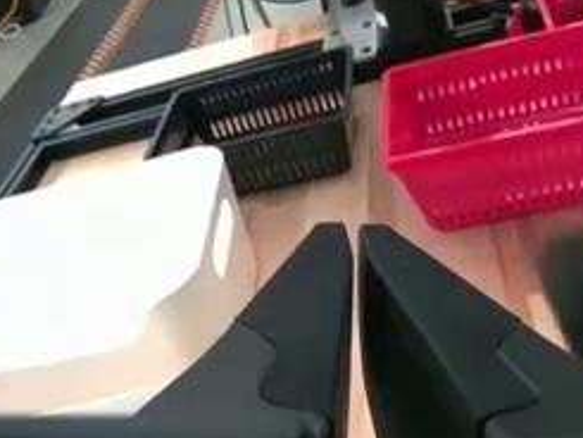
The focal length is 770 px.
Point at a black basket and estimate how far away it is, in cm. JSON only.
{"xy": [301, 146], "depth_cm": 53.7}
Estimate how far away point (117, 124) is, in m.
0.722
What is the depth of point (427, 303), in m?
0.079
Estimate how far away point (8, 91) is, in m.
3.656
